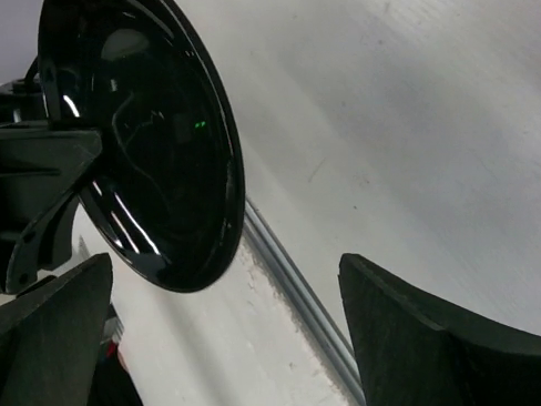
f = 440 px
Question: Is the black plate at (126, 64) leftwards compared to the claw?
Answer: yep

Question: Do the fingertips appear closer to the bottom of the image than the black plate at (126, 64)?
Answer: yep

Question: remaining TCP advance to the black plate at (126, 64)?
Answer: 93 mm

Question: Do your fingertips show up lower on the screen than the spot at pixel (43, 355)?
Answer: nope

